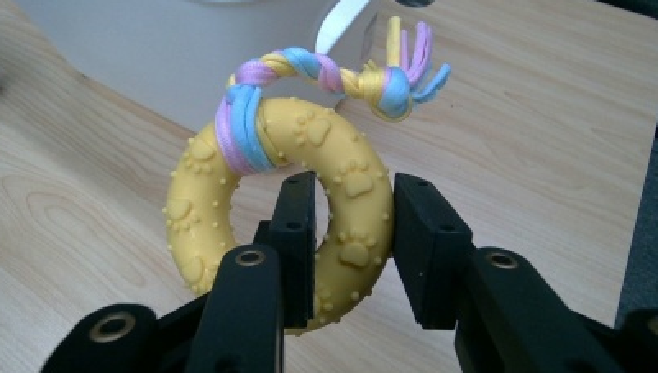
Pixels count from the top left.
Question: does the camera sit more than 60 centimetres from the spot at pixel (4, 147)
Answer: No

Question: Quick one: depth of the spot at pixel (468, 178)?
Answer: 27.6 centimetres

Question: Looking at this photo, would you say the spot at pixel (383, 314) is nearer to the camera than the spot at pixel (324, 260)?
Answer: No

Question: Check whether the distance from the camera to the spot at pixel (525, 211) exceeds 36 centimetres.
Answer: No

